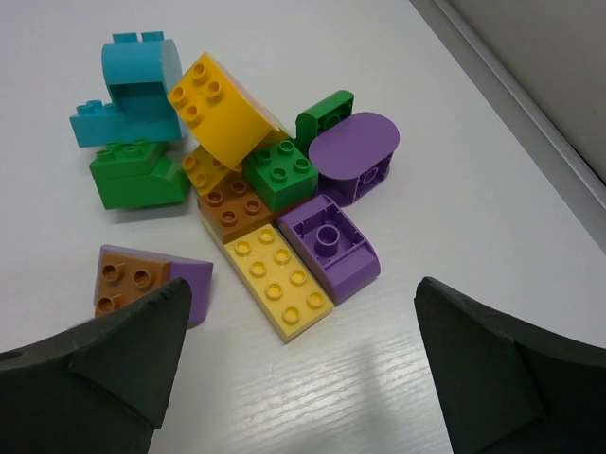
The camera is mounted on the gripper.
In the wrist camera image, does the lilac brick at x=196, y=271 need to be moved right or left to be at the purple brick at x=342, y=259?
Right.

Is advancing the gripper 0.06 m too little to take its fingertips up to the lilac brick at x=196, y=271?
No.

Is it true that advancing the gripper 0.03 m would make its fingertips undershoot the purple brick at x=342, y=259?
Yes.

